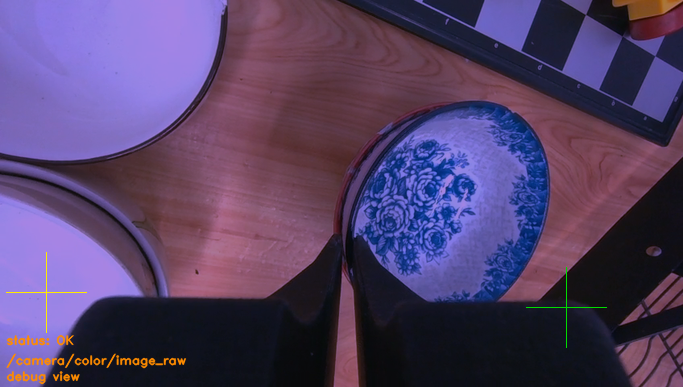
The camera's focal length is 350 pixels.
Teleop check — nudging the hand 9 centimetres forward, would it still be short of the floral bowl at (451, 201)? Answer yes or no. No.
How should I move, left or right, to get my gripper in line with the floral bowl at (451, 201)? Right.
